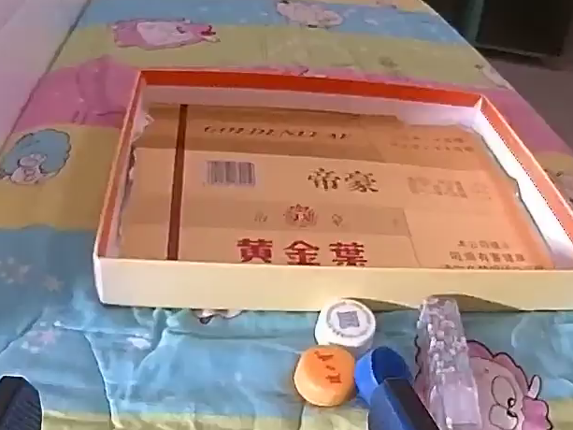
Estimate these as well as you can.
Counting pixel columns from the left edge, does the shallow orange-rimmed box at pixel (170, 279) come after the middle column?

no

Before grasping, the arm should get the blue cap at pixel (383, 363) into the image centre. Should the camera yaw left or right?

right

